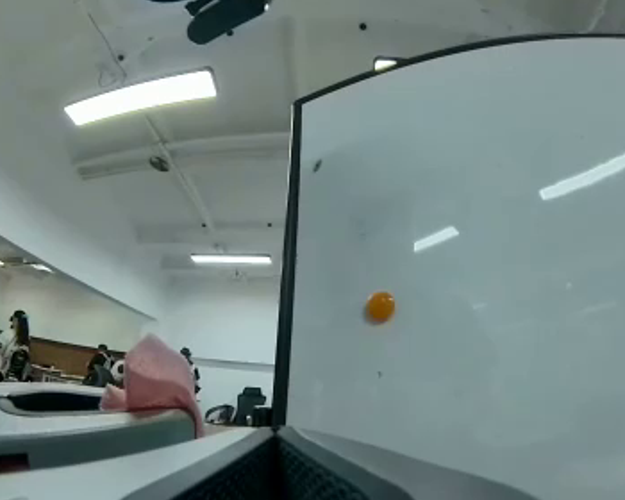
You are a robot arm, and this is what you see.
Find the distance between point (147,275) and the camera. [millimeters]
It's 4458 millimeters away.
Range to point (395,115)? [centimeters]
Close to 39.5 centimeters.
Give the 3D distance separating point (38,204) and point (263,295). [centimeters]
379.7 centimeters
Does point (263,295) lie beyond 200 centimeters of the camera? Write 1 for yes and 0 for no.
1
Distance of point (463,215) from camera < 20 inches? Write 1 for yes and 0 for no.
1
